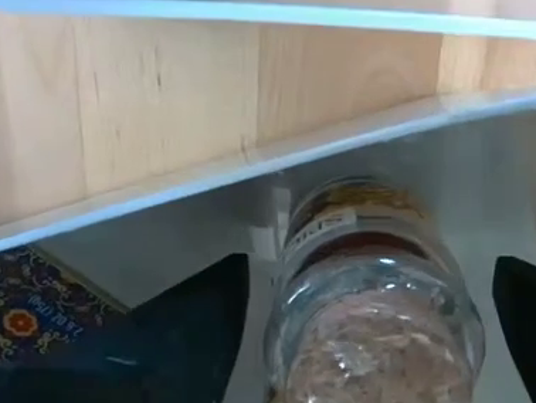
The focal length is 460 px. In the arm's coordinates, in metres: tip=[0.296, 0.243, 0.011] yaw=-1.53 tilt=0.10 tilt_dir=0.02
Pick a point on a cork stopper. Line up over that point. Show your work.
Cork stopper: at (382, 379)
Spot straight below the gripper: (369, 274)
Error right in the picture: about -0.001 m
Error up in the picture: about -0.001 m
Picture right, in the arm's axes = (cos(yaw), sin(yaw)) = (cos(-1.53), sin(-1.53)) = (0.041, -0.999)
Picture up, in the arm's axes = (-sin(yaw), cos(yaw)) = (0.999, 0.041)
Move = error right * picture right + error up * picture up = -0.001 * (0.041, -0.999) + (-0.001) * (0.999, 0.041) = (-0.001, 0.001) m
Goal = tip + move = (0.296, 0.243) + (-0.001, 0.001) = (0.295, 0.244) m
Length of the move = sqrt((-0.001)^2 + 0.001^2) = 0.001 m
Lined up before the move (within 0.02 m)? 0.001 < 0.02, so yes
